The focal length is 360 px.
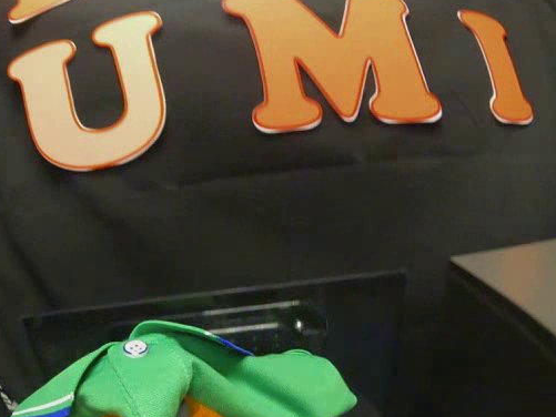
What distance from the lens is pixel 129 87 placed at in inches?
23.37

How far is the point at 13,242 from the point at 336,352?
69.3 centimetres

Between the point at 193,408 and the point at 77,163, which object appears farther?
the point at 77,163

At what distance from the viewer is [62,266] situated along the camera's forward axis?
0.640 m

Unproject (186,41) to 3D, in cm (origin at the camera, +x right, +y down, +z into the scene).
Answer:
(-13.8, -36.0, 59.8)

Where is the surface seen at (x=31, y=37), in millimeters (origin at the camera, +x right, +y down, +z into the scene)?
(-466, -451, 564)

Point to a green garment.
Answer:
(215, 387)

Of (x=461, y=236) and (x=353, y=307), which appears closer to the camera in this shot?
(x=353, y=307)

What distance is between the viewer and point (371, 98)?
0.640 metres

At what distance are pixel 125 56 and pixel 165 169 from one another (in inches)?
10.45

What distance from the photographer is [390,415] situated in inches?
12.89

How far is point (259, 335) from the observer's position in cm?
29.9

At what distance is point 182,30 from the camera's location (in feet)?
1.955

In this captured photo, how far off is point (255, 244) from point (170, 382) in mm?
542

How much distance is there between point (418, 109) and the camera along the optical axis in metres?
0.655

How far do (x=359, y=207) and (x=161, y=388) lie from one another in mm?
590

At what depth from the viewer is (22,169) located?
60.3cm

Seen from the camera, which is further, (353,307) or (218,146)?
(218,146)
